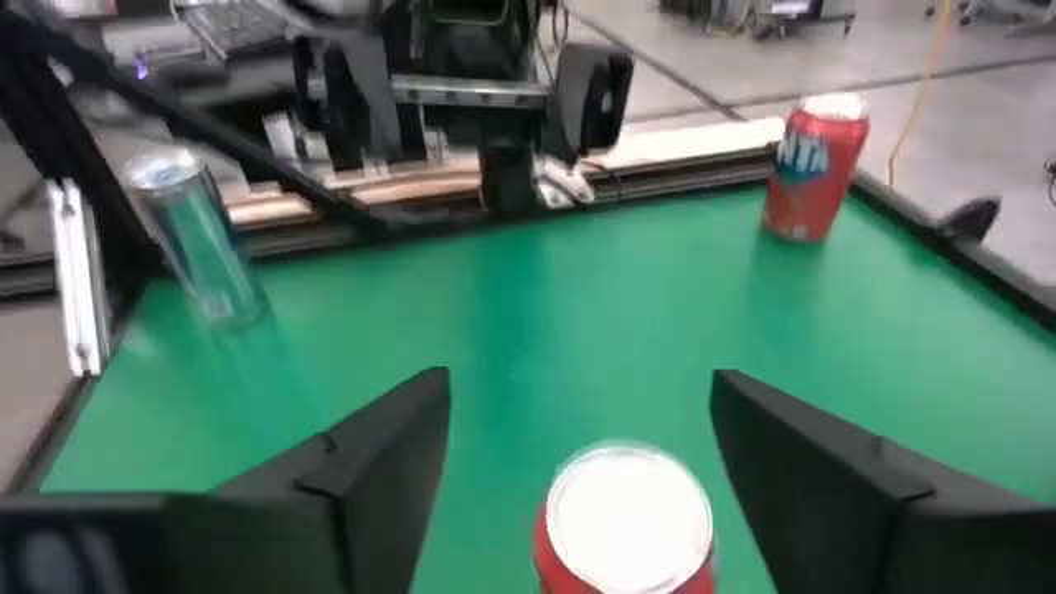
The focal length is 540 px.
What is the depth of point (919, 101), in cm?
290.7
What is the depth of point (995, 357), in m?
0.392
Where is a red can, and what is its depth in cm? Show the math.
Location: (827, 129)
Edges: (790, 238), (838, 94)
Size in the image = √((838 − 790)² + (238 − 94)²) = 152 px
True size ≈ 13.0 cm
Depth = focal length × true size ÷ size in the image = 540 × 13.0 ÷ 152 = 46.2 cm
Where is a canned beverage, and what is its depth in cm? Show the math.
Location: (170, 182)
Edges: (154, 153), (239, 324)
Size in the image = √((239 − 154)² + (324 − 153)²) = 191 px
True size ≈ 14.5 cm
Depth = focal length × true size ÷ size in the image = 540 × 14.5 ÷ 191 = 41.0 cm
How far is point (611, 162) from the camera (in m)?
0.614
